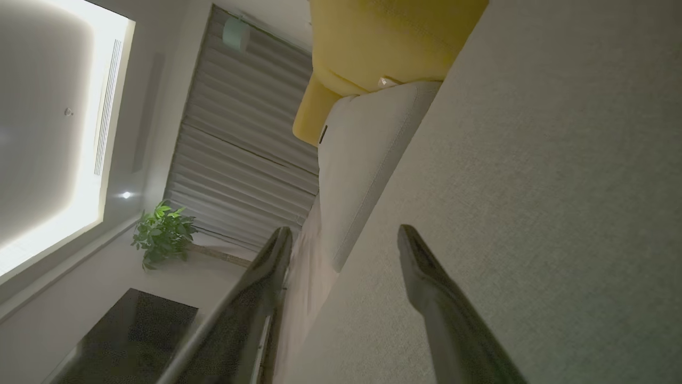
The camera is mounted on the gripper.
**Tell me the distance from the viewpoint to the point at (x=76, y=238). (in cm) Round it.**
273 cm

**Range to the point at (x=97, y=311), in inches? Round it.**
93 in

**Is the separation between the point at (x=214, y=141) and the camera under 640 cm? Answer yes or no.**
yes

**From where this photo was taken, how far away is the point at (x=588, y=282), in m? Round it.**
0.13 m

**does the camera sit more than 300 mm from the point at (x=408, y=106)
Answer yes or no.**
yes

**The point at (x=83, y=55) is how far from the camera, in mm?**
1975 mm

